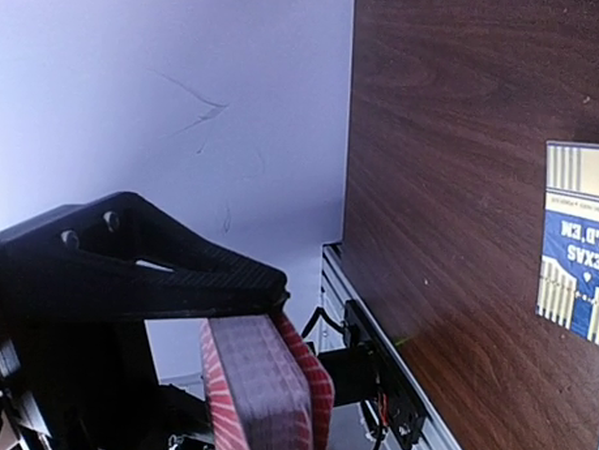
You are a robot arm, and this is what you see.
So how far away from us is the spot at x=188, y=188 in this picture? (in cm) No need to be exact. 56 centimeters.
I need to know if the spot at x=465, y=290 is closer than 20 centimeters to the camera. No.
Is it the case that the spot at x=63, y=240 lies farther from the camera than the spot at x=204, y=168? No.
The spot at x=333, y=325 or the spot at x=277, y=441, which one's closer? The spot at x=277, y=441.
